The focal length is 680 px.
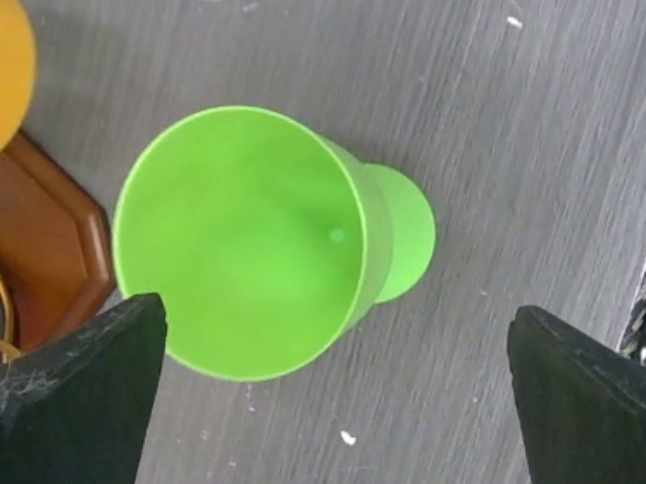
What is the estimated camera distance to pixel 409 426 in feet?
1.171

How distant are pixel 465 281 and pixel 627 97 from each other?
0.120 m

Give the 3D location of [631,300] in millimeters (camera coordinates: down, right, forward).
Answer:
(28, 150, 322)

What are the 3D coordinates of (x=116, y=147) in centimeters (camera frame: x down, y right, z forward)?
(-5.6, -12.2, 40.3)

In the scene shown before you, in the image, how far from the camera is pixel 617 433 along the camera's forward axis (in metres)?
0.089

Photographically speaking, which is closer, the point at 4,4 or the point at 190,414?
the point at 4,4

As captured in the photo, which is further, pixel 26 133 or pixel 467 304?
pixel 26 133

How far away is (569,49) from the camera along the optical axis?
32.7 cm

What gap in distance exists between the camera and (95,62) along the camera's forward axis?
405 millimetres

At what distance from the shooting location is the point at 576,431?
4.08 inches

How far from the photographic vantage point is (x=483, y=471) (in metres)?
0.347

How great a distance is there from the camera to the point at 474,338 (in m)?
0.346

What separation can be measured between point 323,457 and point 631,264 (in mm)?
191

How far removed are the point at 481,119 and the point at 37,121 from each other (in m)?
0.268

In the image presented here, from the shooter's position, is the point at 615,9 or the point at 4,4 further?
the point at 615,9

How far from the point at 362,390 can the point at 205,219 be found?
15.6 centimetres

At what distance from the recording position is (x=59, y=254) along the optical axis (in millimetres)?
399

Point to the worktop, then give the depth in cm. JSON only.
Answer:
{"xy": [569, 24], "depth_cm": 32.6}
